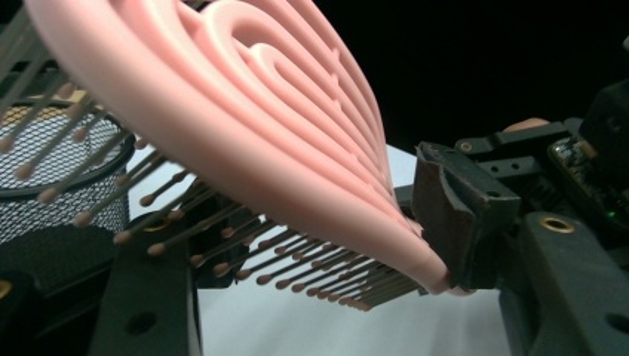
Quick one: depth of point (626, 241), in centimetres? The camera is 12.2 centimetres from point (626, 241).
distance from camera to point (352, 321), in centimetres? Depth: 22.8 centimetres.
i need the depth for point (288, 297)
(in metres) Close to 0.231 metres.
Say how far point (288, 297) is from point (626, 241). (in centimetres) Approximately 18.6 centimetres.
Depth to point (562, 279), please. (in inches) 2.4 inches, roughly.
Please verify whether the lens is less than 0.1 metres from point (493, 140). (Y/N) N.
